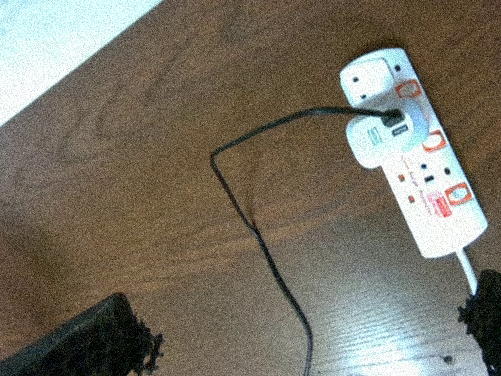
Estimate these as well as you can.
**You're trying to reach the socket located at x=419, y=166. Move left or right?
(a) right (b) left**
(a)

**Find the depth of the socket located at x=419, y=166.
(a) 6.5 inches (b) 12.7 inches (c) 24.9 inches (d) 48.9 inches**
(b)

